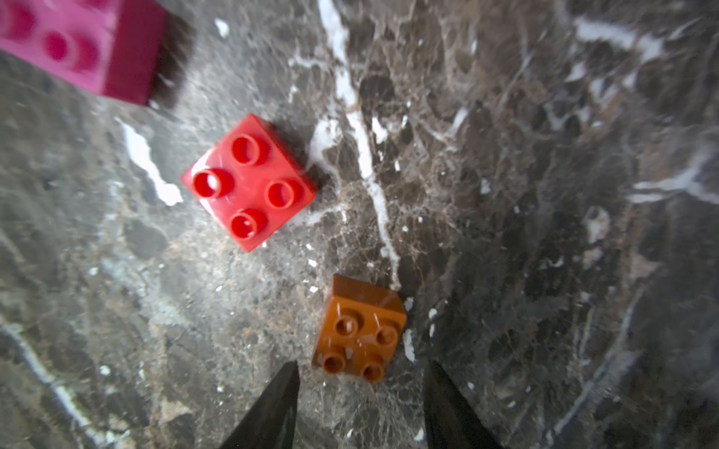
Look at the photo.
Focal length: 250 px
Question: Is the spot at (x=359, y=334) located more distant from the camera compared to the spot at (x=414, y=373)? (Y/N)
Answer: N

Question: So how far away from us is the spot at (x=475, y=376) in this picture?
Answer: Roughly 5.4 inches

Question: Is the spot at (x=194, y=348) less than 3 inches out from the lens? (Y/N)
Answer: N

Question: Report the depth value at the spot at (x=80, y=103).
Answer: Roughly 3.6 inches

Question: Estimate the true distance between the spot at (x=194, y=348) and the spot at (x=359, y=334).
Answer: Roughly 3.3 inches

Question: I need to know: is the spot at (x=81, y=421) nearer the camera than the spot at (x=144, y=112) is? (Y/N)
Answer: N

